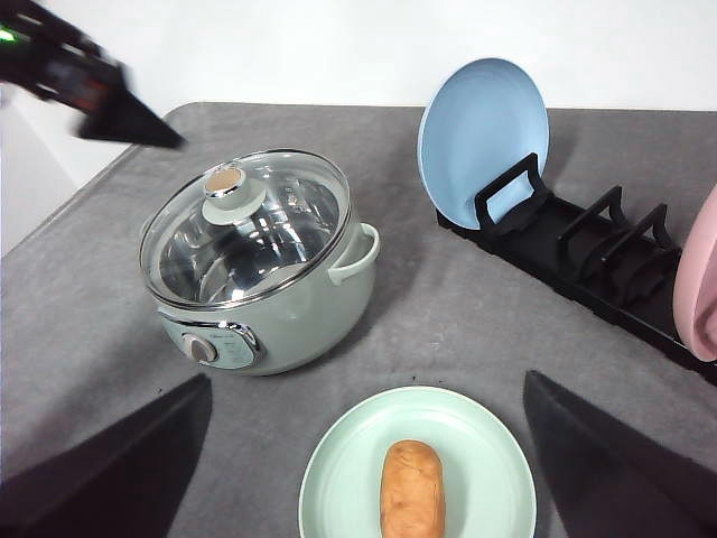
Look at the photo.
distance camera to the plate at [335, 489]: 0.46 metres
distance camera to the spot at [19, 107]: 1.42 metres
distance camera to the spot at [272, 246]: 0.65 metres
